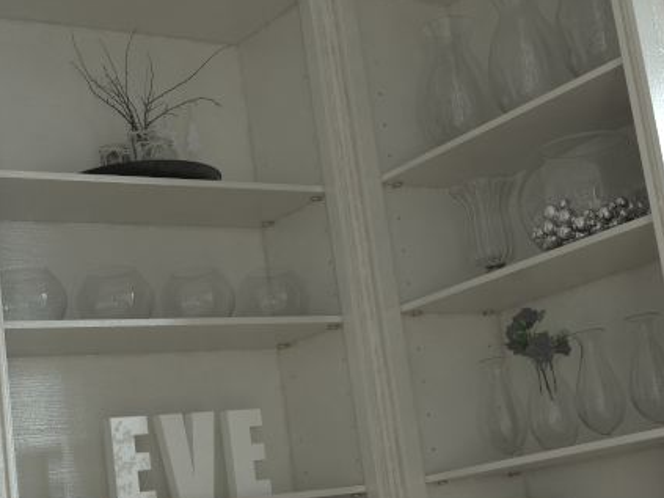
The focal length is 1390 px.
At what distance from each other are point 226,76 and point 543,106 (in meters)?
1.10

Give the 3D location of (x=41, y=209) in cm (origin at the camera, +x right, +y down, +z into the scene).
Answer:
(-67, -9, 324)

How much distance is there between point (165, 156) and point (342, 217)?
46 cm

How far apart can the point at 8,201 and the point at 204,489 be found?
2.57 feet

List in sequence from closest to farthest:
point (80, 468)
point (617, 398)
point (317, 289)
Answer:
point (617, 398) → point (80, 468) → point (317, 289)

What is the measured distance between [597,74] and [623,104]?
0.25 metres

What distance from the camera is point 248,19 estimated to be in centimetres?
365

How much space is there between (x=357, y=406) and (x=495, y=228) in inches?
21.0

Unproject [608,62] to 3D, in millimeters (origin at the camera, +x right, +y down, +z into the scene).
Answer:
(589, -398, 2959)

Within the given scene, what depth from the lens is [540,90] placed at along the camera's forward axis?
3165 millimetres

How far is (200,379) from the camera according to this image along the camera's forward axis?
3485mm

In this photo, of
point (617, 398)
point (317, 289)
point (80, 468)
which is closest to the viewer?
point (617, 398)

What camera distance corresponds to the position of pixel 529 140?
3.23 metres

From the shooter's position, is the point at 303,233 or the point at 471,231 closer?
the point at 471,231

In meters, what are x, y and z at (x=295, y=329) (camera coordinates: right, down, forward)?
(-0.09, 0.19, 3.37)

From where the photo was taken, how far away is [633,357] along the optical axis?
293 centimetres

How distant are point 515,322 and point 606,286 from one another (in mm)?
233

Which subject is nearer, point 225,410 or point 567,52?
point 567,52

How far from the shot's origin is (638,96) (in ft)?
8.79

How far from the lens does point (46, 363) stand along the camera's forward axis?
3262mm

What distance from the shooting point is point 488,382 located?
331cm

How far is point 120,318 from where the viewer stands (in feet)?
10.2

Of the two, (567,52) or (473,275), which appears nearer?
(567,52)
